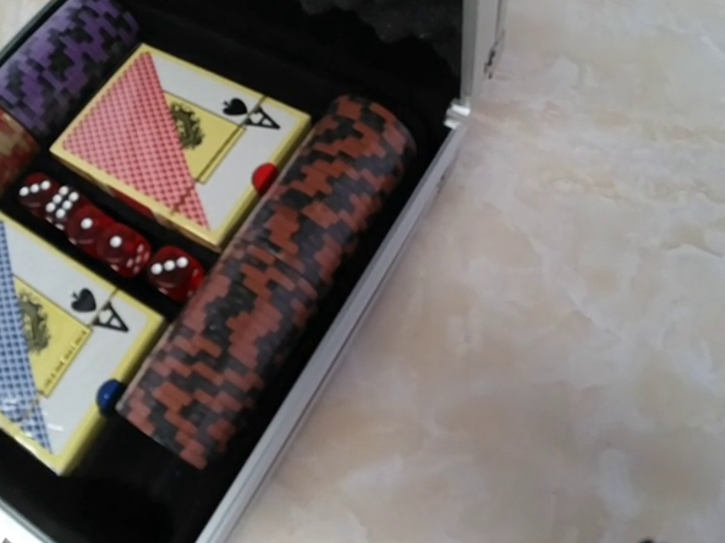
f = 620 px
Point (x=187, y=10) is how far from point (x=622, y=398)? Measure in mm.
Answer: 237 millimeters
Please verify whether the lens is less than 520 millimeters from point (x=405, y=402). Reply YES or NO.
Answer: YES
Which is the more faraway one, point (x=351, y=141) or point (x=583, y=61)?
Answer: point (x=583, y=61)
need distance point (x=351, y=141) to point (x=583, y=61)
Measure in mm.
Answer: 143 millimeters
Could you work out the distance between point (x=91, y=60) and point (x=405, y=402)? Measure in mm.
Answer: 193 millimeters
